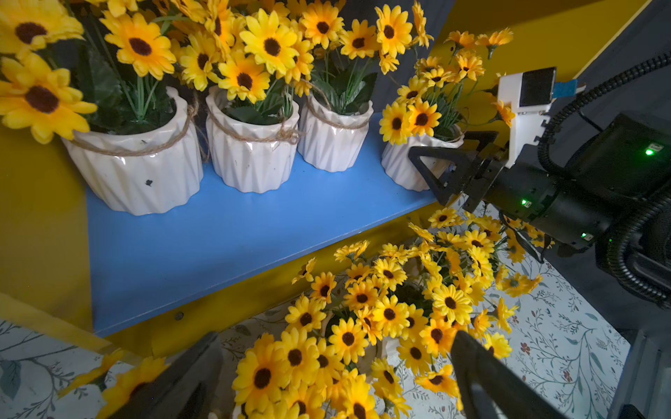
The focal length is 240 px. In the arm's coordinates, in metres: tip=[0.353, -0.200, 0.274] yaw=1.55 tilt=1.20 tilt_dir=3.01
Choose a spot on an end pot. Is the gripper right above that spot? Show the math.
End pot: pixel (401, 166)
Where the gripper would land: (298, 378)
Offset right in the picture ≈ 0.116 m
Offset up in the picture ≈ 0.230 m
Picture right, in the arm's axes = (cos(yaw), sin(yaw)) = (cos(1.55), sin(1.55)) = (0.021, 1.000)
Picture up, in the arm's axes = (-sin(yaw), cos(yaw)) = (-1.000, 0.021)
Move = offset right × picture right + offset up × picture up = 0.116 × (0.021, 1.000) + 0.230 × (-1.000, 0.021) = (-0.228, 0.121) m
Target = tip + move = (0.353, -0.200) + (-0.228, 0.121) = (0.125, -0.079) m
Length of the move = √((-0.228)² + 0.121²) = 0.258 m
Lined up (within 0.02 m)? 0.258 ≥ 0.02, so no
